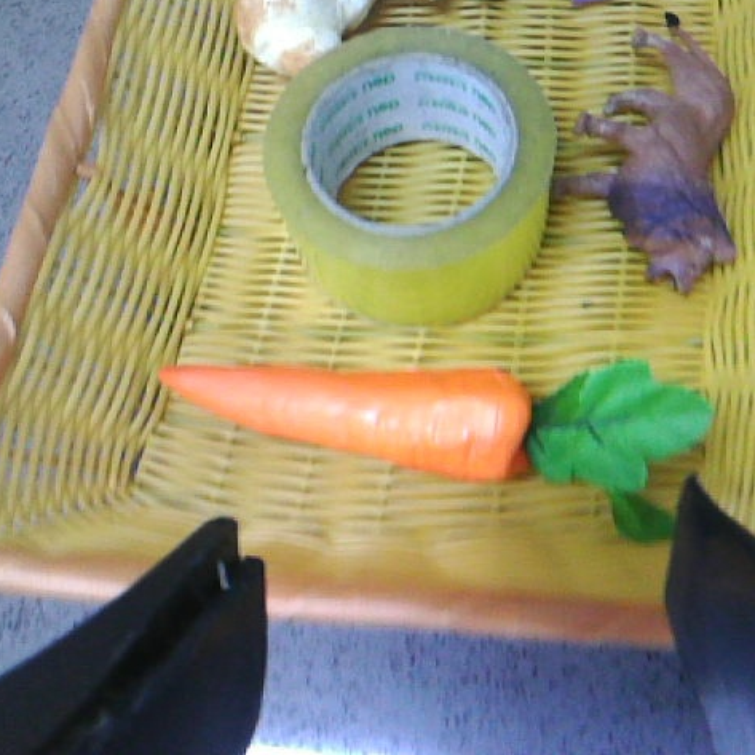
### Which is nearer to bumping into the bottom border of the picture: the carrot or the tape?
the carrot

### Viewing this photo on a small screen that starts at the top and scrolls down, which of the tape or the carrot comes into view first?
the tape

